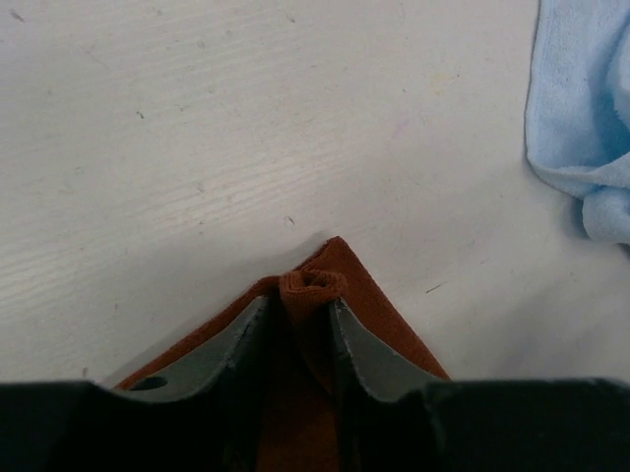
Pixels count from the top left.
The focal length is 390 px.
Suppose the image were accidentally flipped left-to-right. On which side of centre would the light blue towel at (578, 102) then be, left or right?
Left
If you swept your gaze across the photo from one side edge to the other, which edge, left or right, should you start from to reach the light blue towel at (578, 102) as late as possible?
Left
